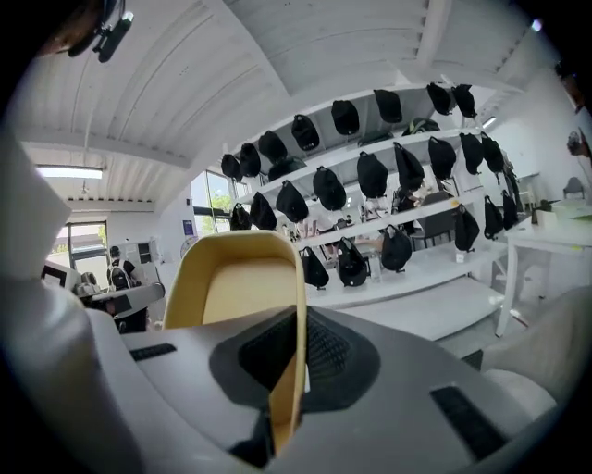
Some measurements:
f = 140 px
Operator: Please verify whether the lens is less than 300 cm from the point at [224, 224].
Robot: no
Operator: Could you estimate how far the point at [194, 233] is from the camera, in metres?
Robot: Roughly 3.396 m from the viewpoint.
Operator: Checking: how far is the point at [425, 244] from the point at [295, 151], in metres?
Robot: ~1.605 m
